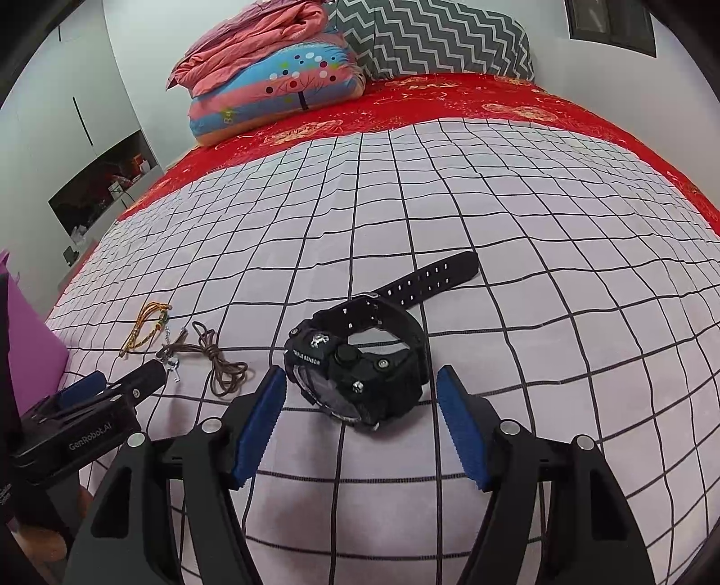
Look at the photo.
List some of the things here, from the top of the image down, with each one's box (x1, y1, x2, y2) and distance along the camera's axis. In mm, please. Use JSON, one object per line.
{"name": "blue pink pillow", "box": [189, 32, 365, 145], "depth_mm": 621}
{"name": "black wristwatch", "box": [284, 251, 479, 430], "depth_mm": 99}
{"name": "brown cord", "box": [161, 321, 248, 398], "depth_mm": 158}

